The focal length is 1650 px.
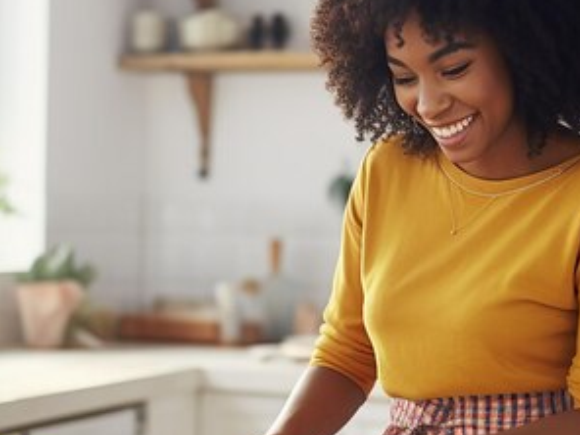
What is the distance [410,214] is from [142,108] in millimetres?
2619

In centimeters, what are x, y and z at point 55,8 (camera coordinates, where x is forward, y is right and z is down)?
(429, -61, -54)

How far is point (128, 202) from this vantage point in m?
4.63

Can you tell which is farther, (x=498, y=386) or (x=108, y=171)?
(x=108, y=171)

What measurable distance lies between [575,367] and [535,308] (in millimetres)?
104

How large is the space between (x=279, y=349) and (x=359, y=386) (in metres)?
1.70

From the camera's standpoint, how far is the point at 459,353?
2.05 m

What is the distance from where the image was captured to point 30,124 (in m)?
4.29

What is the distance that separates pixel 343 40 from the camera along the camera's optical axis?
85.6 inches

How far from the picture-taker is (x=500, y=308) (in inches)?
79.5

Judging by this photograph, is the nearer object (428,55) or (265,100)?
(428,55)

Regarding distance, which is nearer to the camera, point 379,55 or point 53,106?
point 379,55

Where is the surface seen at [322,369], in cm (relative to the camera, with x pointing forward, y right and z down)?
(226, 4, 21)

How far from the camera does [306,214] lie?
452 centimetres

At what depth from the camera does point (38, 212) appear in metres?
4.26

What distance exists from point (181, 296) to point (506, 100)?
2.69 metres

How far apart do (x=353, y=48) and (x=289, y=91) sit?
2349 mm

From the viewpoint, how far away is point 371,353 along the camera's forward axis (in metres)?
2.28

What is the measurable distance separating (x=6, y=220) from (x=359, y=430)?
122cm

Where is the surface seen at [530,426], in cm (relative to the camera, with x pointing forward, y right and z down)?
(193, 28, 25)

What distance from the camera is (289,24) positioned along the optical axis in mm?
4510
